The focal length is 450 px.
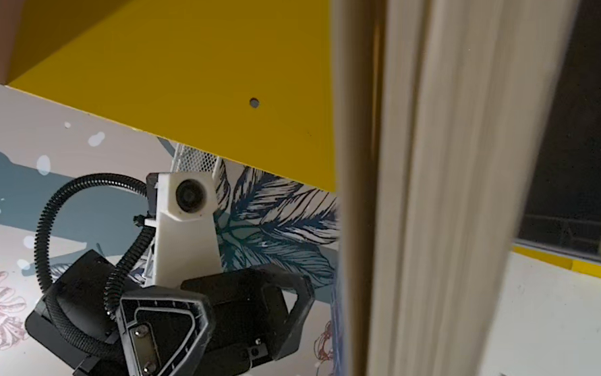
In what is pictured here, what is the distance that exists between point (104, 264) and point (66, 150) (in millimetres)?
382

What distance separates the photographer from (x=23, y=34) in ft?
0.955

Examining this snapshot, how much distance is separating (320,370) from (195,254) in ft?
1.595

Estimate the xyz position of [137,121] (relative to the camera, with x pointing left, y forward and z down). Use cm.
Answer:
(9.1, 29.6, -3.5)

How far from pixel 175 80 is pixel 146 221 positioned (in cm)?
10.0

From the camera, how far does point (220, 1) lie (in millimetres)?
299

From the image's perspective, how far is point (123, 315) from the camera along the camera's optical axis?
0.288 meters

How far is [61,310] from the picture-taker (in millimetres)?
365

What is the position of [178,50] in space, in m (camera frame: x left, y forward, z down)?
(0.068, 0.297, -0.074)

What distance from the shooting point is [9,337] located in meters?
0.718

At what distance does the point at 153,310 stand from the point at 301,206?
46.3 cm

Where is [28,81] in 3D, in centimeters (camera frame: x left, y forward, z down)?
(14.5, 29.2, -5.2)

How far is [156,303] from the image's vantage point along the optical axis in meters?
0.276

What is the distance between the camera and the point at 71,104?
293 millimetres

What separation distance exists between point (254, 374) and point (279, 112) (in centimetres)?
54.9

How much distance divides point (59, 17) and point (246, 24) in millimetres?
100

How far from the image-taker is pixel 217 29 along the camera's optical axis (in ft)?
0.981

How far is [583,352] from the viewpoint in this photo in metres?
0.299
